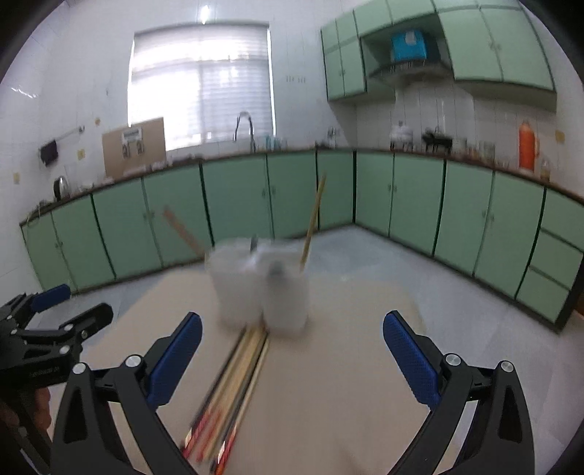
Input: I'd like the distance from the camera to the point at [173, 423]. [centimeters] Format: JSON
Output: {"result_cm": 18.2}
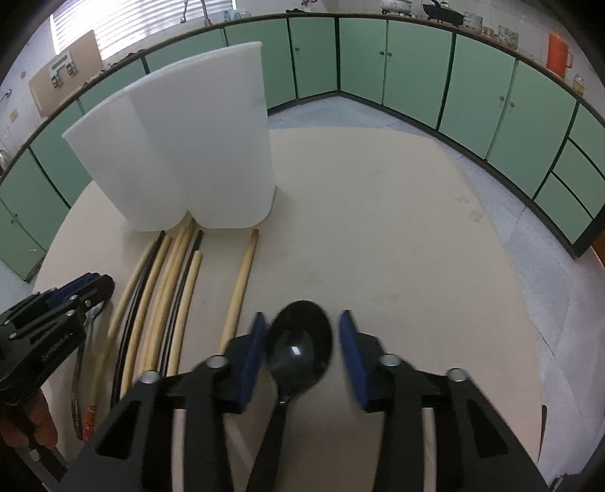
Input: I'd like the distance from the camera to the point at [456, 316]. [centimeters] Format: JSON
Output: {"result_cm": 11.7}
